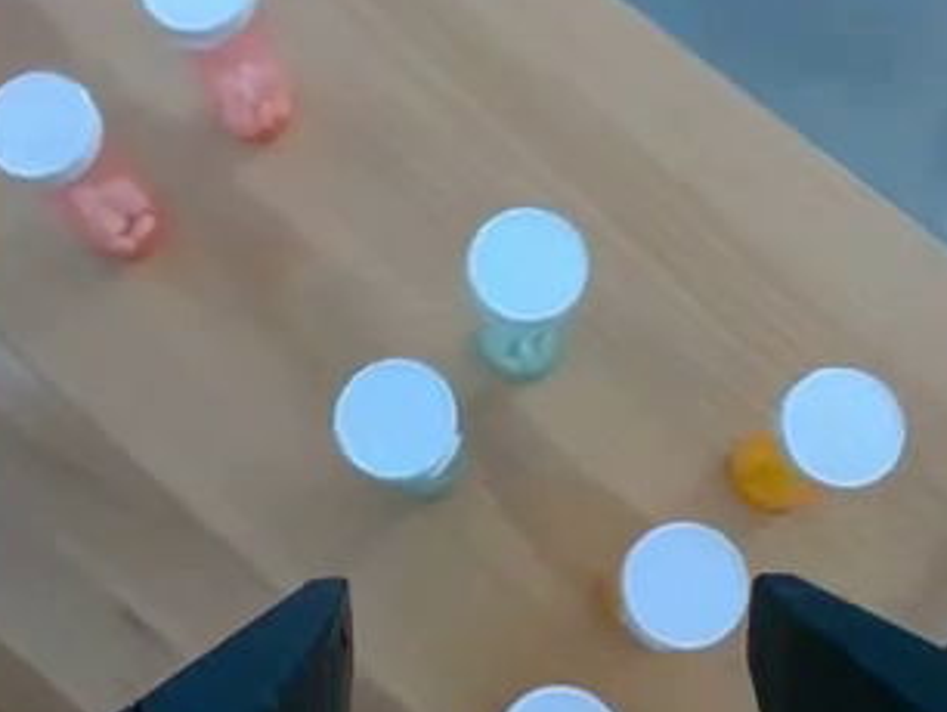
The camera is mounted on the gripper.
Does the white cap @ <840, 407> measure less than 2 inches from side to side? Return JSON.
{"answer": true}
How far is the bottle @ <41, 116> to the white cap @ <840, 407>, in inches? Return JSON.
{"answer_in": 7.5}
